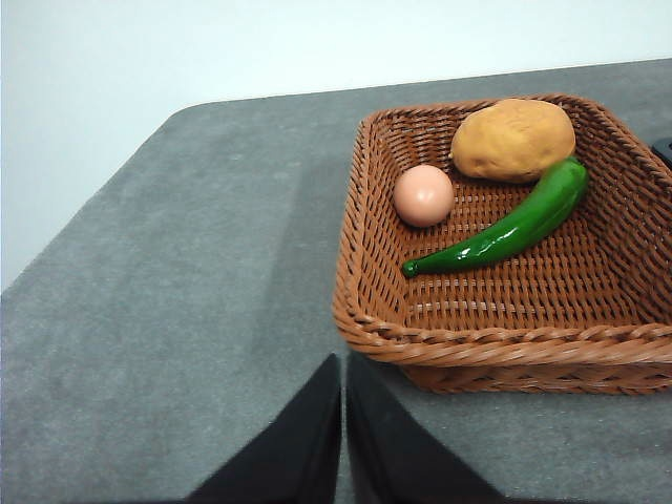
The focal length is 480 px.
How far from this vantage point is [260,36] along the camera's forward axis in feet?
2.225

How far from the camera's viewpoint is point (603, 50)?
684 mm

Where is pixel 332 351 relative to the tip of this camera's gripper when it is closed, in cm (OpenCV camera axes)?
(-0.8, 2.9, 15.9)

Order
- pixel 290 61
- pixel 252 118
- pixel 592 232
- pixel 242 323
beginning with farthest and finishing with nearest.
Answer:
pixel 290 61, pixel 252 118, pixel 592 232, pixel 242 323

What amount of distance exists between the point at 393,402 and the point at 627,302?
0.236m

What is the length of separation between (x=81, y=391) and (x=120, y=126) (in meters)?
0.562

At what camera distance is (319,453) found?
87 millimetres

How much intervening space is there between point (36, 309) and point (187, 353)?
0.138m

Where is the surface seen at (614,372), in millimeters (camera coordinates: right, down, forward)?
(123, 55, 219)

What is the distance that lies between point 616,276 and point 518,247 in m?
0.060

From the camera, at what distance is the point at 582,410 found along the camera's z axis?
0.234 meters

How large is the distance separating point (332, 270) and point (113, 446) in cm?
17.2

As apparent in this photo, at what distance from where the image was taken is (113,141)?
2.423 feet

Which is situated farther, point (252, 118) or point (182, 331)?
point (252, 118)

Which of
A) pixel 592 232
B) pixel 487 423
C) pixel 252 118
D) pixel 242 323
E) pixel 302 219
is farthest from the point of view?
pixel 252 118

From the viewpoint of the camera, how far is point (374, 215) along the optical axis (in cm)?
30.0

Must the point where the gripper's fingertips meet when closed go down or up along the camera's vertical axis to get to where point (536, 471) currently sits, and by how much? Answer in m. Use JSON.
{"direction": "down", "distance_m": 0.067}

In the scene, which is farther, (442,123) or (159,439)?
(442,123)

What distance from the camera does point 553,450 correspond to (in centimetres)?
21.8

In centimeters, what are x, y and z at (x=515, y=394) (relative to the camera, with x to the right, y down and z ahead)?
(8.7, 7.2, 24.5)

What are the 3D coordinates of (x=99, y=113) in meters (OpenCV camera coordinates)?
(-0.367, -0.208, 0.719)

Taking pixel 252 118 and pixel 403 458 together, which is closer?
pixel 403 458

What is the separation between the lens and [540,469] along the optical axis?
21.2 cm

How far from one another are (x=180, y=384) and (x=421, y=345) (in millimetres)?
151

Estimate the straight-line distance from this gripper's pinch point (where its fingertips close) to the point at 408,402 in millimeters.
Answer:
137

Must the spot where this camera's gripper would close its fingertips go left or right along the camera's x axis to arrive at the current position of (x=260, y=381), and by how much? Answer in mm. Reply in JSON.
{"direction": "left", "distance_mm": 48}

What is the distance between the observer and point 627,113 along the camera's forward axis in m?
0.527
